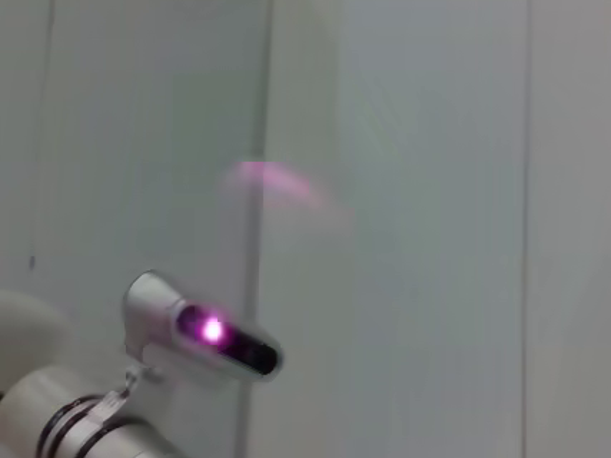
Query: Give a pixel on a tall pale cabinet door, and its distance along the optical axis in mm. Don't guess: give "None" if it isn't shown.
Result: (150, 102), 1281 millimeters
